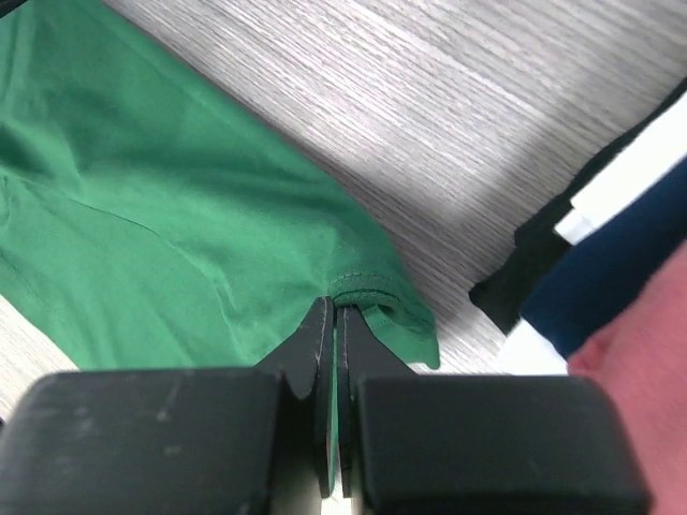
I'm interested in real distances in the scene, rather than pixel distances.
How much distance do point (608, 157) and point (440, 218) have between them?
0.216 ft

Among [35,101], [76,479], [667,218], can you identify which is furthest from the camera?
[35,101]

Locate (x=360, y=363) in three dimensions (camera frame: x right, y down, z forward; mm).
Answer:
(3, 22, 86)

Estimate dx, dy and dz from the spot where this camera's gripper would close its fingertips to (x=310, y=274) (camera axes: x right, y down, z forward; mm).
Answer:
(-14, -10, 53)

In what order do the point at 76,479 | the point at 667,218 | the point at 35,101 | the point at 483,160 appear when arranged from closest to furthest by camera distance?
1. the point at 76,479
2. the point at 667,218
3. the point at 483,160
4. the point at 35,101

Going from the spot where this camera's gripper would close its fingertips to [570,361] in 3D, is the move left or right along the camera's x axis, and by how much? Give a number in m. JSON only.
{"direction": "right", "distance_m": 0.067}

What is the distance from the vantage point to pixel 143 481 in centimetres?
2.9

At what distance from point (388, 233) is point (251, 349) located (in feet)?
0.355

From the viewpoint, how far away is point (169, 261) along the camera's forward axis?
25.6cm

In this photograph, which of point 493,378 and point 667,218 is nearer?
point 493,378

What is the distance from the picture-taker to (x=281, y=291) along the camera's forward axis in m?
0.220

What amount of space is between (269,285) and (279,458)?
183mm

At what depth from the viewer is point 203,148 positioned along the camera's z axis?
219mm

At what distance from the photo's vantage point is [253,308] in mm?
229

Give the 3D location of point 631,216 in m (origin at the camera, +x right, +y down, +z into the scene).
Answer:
(0.073, -0.010, 0.105)

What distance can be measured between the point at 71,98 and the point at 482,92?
23.1 cm

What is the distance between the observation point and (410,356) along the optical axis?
183 mm

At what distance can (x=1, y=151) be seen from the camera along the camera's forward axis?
0.270 metres

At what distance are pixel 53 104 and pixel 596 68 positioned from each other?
0.282 metres

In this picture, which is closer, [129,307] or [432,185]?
[432,185]

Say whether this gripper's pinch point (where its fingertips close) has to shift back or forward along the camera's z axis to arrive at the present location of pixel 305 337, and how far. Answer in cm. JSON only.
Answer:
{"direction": "back", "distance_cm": 4.7}

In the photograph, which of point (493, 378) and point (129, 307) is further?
point (129, 307)

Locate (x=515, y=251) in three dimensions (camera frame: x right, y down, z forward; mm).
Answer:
(62, -2, 153)

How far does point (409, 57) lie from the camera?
0.167 metres

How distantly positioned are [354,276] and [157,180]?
0.434ft

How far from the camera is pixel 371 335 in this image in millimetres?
106

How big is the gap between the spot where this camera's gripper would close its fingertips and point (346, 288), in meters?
0.008
